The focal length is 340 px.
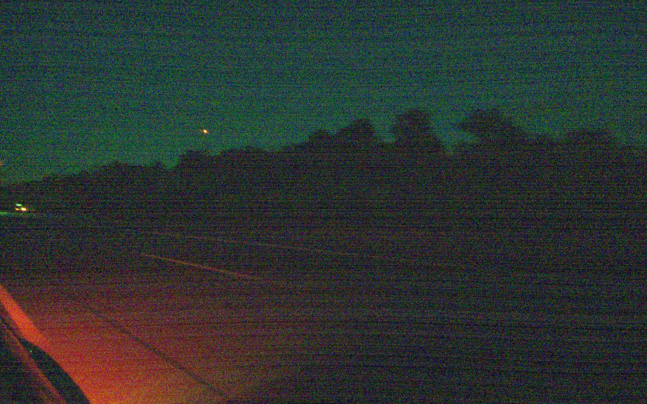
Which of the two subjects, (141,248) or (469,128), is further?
(469,128)

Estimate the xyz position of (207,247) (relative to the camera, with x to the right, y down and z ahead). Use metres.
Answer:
(-3.98, 1.63, 12.05)

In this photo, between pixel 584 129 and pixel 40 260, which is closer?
pixel 40 260

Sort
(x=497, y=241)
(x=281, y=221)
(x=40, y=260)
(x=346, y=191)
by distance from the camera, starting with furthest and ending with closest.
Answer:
1. (x=346, y=191)
2. (x=281, y=221)
3. (x=40, y=260)
4. (x=497, y=241)

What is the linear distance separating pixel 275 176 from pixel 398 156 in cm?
2664

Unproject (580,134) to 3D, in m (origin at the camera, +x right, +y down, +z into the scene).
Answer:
(58.59, -14.34, 75.18)

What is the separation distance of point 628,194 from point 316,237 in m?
24.0

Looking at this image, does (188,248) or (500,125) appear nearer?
(188,248)

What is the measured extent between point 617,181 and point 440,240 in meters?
27.3

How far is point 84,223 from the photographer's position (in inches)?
1190

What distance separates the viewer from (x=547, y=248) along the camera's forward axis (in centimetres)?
762

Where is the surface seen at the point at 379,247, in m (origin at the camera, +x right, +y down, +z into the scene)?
(1.85, 1.40, 10.26)

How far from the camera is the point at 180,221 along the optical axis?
62.0 ft

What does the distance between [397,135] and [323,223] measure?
70.1 metres

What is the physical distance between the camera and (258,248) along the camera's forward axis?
11478mm

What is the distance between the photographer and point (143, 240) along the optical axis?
585 inches

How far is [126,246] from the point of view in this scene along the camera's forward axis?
12.7m

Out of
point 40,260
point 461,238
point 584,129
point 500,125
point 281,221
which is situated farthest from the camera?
point 584,129

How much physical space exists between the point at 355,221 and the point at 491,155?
60.9m

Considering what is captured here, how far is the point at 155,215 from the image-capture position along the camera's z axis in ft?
70.8

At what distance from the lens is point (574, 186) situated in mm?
25301

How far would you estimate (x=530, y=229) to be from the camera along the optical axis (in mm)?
7859

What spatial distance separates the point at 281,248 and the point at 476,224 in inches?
234
